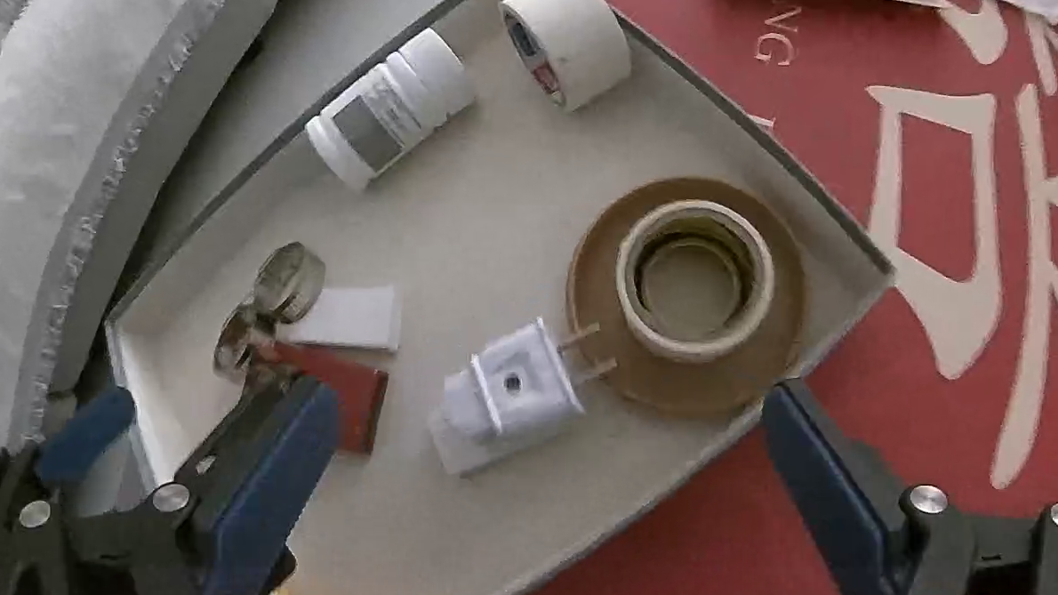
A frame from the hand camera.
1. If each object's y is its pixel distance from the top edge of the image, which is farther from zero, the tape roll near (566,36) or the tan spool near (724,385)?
the tan spool
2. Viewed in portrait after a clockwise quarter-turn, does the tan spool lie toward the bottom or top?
bottom
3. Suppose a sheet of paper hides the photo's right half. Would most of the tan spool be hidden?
yes
